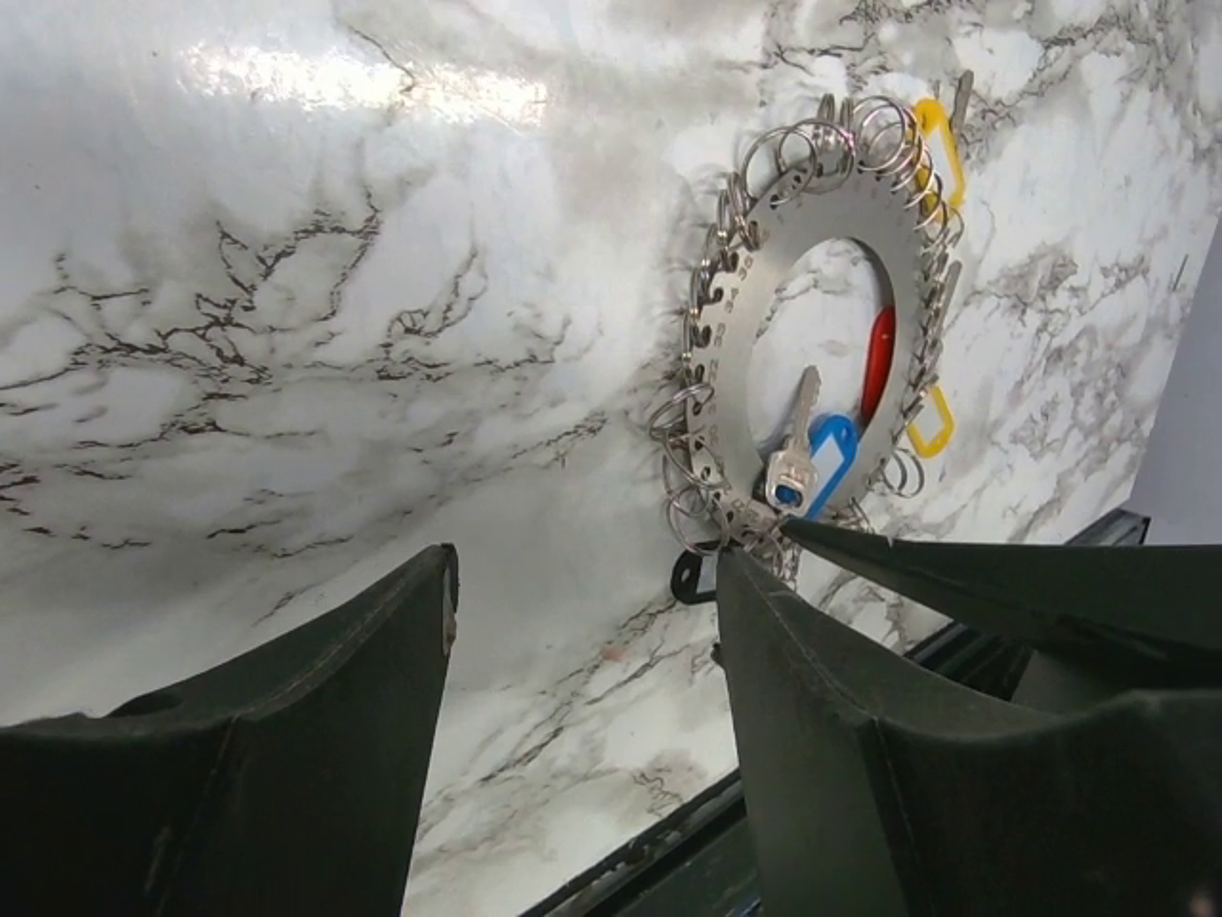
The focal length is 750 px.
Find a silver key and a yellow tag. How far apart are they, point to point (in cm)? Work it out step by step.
Silver key: pixel (791, 478), depth ≈ 26.1 cm
Yellow tag: pixel (927, 447), depth ≈ 35.4 cm
Difference across the image ≈ 8.7 cm
Depth difference = 35.4 - 26.1 = 9.3 cm
Straight-line distance = √(difference across the image² + depth difference²) = √(8.7² + 9.3²) = 12.7 cm
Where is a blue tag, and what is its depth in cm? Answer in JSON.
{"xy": [833, 438], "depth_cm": 27.9}
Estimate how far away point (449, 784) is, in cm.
21.2
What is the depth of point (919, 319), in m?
0.30
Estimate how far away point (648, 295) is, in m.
0.20
